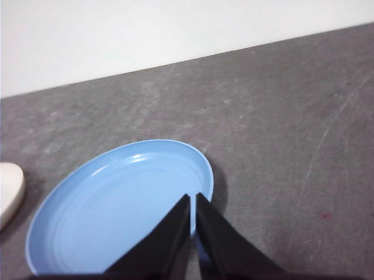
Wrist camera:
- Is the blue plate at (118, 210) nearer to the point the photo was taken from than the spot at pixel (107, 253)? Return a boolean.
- false
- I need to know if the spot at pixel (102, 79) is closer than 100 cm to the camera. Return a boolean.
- true
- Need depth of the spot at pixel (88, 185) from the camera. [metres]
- 0.337 m
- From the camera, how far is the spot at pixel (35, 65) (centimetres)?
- 76.7 cm
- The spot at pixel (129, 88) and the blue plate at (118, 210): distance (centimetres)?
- 39.7 cm
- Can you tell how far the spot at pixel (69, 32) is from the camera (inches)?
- 27.6 in
